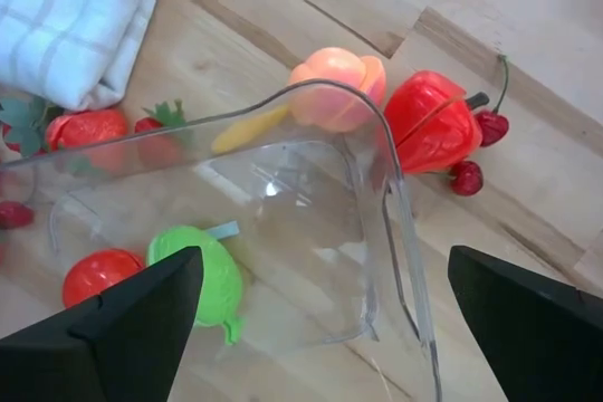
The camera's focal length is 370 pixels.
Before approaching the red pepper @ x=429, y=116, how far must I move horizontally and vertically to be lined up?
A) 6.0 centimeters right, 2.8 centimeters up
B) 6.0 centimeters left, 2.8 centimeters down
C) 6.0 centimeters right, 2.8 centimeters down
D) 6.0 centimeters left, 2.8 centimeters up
A
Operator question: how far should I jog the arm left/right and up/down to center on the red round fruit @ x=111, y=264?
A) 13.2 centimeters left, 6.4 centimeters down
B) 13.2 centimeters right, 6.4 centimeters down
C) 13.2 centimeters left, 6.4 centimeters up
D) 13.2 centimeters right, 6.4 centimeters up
A
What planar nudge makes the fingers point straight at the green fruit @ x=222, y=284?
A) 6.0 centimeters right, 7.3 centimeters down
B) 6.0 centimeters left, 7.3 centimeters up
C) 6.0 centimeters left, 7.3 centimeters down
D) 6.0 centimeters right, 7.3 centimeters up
C
